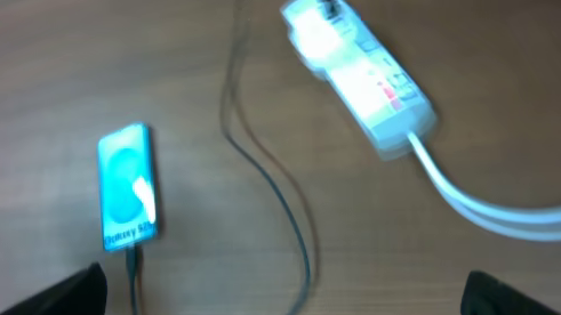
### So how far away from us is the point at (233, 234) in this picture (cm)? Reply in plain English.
Close to 38.2 cm.

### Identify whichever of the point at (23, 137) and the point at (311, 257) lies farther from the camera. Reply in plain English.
The point at (23, 137) lies farther out.

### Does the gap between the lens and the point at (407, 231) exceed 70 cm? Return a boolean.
False

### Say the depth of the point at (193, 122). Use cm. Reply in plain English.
It's 44.6 cm away.

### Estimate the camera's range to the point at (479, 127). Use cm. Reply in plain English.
About 35.1 cm.

